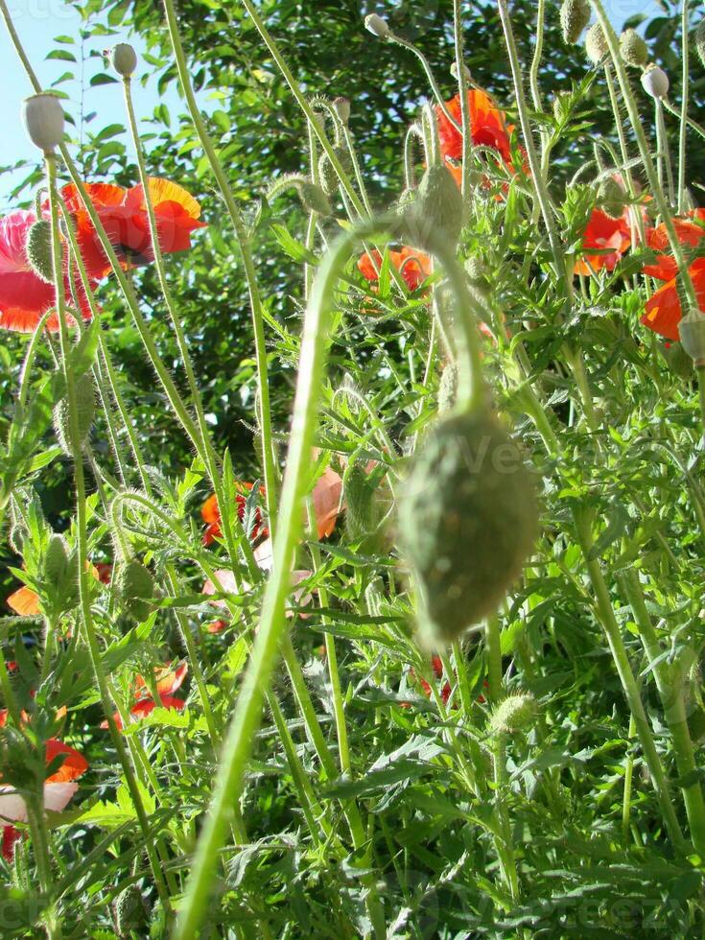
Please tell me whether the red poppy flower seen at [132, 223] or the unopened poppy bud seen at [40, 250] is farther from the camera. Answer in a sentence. From the camera's viewpoint, the farther of the red poppy flower seen at [132, 223] and the unopened poppy bud seen at [40, 250] is the red poppy flower.
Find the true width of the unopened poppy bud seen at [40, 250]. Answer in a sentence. The unopened poppy bud seen at [40, 250] is roughly 1.0cm across.
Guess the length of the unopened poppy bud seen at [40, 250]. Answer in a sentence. The actual length of the unopened poppy bud seen at [40, 250] is close to 2.4cm.
